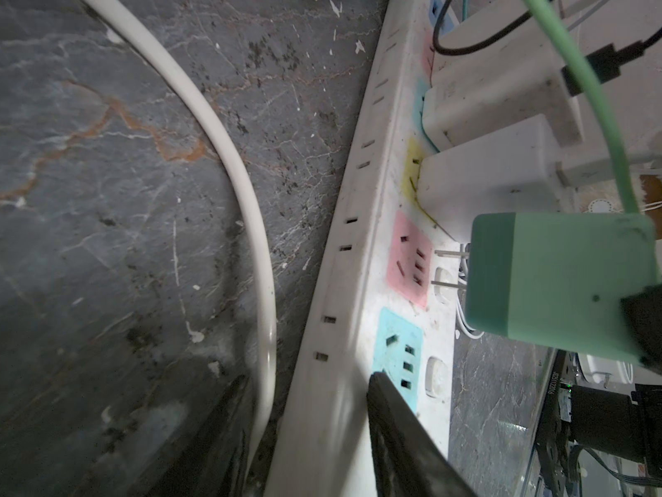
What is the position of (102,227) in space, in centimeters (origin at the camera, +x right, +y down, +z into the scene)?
(-6.6, -0.6, 7.6)

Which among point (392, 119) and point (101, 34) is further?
point (392, 119)

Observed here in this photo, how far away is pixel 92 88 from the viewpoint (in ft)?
0.250

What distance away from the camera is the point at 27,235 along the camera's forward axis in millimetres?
65

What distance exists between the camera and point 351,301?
10.6 centimetres

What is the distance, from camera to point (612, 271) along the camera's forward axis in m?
0.085

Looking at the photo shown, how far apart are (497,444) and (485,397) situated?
4.2 cm

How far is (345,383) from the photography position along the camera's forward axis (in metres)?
0.096

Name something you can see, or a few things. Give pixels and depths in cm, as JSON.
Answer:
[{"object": "pink socket", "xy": [410, 262], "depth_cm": 13.0}, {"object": "green plug", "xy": [560, 280], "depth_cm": 9.0}, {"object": "white power strip", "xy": [344, 301], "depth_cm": 10.8}, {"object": "blue socket", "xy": [396, 357], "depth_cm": 11.6}]

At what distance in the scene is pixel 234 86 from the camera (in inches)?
4.30

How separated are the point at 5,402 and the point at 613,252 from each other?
162mm

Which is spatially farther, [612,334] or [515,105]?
[515,105]

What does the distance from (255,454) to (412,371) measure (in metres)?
0.068

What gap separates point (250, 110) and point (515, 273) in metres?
0.115

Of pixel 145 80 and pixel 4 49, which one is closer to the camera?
pixel 4 49

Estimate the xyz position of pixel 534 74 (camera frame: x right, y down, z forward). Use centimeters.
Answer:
(8.7, -7.0, 12.3)

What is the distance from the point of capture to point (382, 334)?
4.38 inches

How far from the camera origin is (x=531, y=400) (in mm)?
328
